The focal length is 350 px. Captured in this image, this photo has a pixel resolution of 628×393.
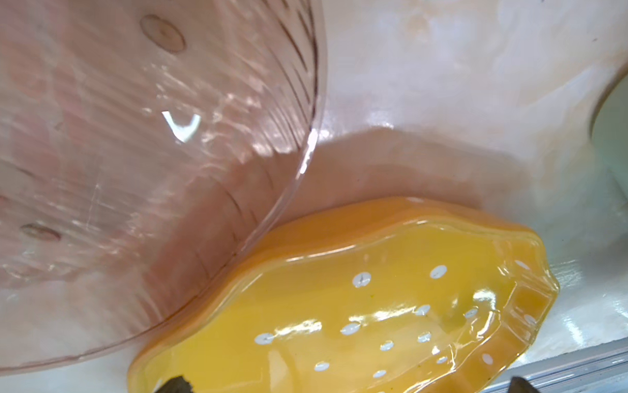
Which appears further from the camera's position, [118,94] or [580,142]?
[580,142]

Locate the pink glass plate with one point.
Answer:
[73, 133]

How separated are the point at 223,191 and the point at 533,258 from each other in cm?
12.1

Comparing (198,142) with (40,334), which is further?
(40,334)

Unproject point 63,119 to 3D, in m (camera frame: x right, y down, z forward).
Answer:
(-0.059, -0.017, 0.088)

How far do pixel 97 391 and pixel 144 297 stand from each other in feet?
0.209

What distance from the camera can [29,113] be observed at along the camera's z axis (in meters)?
0.086

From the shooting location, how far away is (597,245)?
186 millimetres

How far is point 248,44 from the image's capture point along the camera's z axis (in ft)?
0.281

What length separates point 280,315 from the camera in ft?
0.457

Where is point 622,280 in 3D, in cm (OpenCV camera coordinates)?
(21.6, 5.5, 22.3)

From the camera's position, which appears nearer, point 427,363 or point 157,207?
point 157,207

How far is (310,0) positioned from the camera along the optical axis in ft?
0.271

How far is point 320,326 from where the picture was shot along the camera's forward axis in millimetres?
152

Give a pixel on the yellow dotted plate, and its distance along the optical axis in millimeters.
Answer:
(342, 338), 163 millimeters

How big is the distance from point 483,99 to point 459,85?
0.038 feet

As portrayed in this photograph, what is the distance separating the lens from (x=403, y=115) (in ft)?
0.349

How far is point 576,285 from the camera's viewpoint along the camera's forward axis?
211 mm

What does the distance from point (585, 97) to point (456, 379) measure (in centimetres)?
17.6
